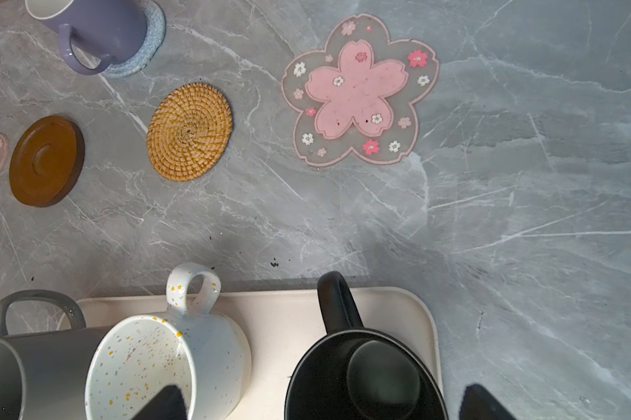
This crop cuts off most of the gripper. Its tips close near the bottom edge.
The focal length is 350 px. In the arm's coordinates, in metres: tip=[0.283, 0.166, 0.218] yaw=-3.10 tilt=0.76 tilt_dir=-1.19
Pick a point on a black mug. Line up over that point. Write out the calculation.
Black mug: pixel (365, 419)
Going straight down, the gripper lands at: (393, 331)
Error right in the image ≈ -0.023 m
Error up in the image ≈ -0.060 m
Image right, in the arm's axes = (cos(yaw), sin(yaw)) = (cos(-3.10), sin(-3.10)) = (-0.999, -0.042)
Image up, in the arm's axes = (-sin(yaw), cos(yaw)) = (0.042, -0.999)
Move = error right * image right + error up * image up = -0.023 * (-0.999, -0.042) + (-0.060) * (0.042, -0.999) = (0.020, 0.061) m
Goal = tip + move = (0.283, 0.166) + (0.020, 0.061) = (0.303, 0.227) m
Length of the move = sqrt(0.020^2 + 0.061^2) = 0.064 m
Lined up already (within 0.02 m)? 0.064 >= 0.02, so no
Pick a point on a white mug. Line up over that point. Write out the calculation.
White mug: pixel (164, 371)
Going straight down, the gripper lands at: (393, 331)
Error right in the image ≈ -0.200 m
Error up in the image ≈ -0.035 m
Image right, in the arm's axes = (cos(yaw), sin(yaw)) = (cos(-3.10), sin(-3.10)) = (-0.999, -0.042)
Image up, in the arm's axes = (-sin(yaw), cos(yaw)) = (0.042, -0.999)
Move = error right * image right + error up * image up = -0.200 * (-0.999, -0.042) + (-0.035) * (0.042, -0.999) = (0.198, 0.043) m
Goal = tip + move = (0.283, 0.166) + (0.198, 0.043) = (0.481, 0.209) m
Length of the move = sqrt(0.198^2 + 0.043^2) = 0.203 m
Lined up already (within 0.02 m)? 0.203 >= 0.02, so no
